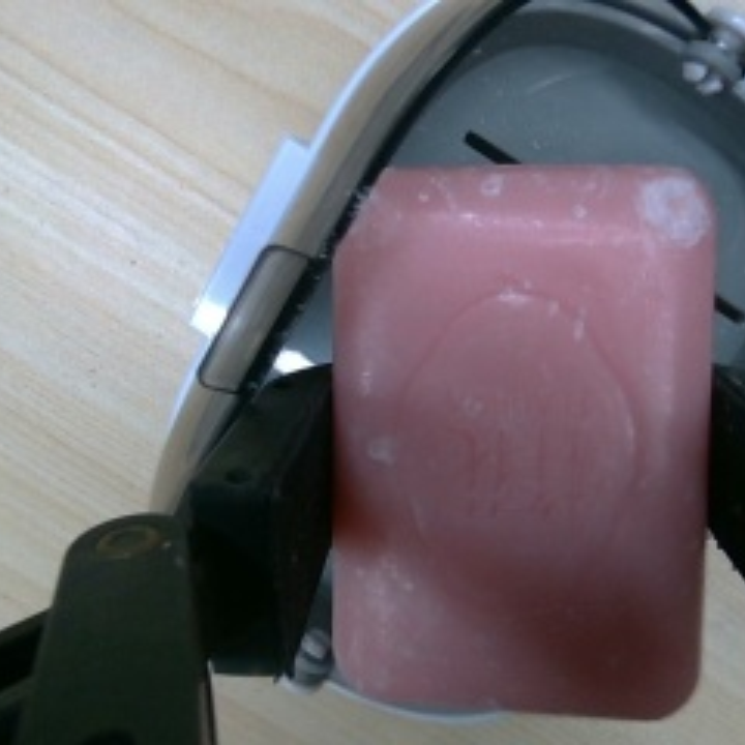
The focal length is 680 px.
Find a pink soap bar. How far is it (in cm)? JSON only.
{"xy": [526, 274], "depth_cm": 7.8}
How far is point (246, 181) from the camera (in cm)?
15.2
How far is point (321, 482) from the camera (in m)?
0.08
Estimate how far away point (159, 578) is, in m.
0.06
